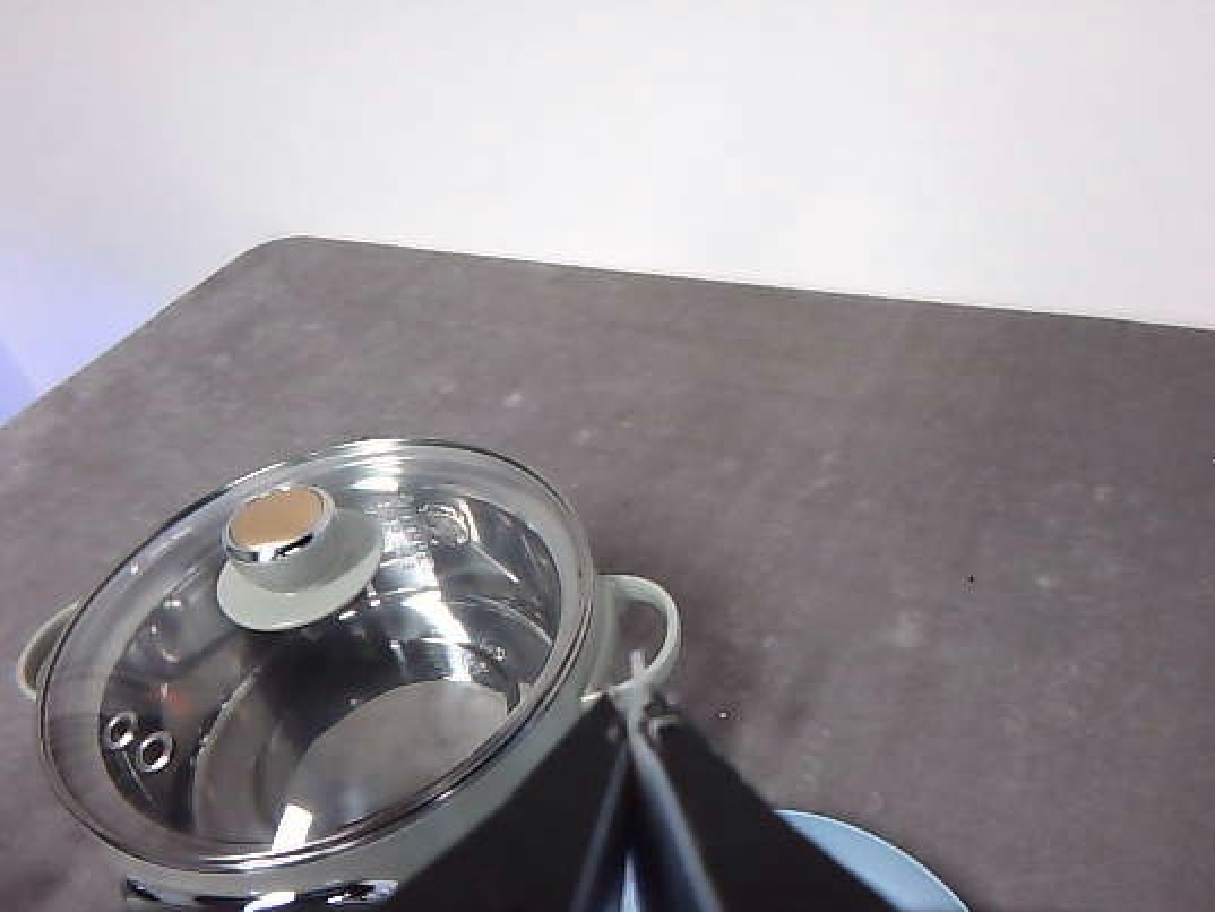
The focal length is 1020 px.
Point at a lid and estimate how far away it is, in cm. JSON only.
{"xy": [179, 734], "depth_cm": 48.6}
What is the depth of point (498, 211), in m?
0.94
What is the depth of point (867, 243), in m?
0.80
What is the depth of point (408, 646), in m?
0.56
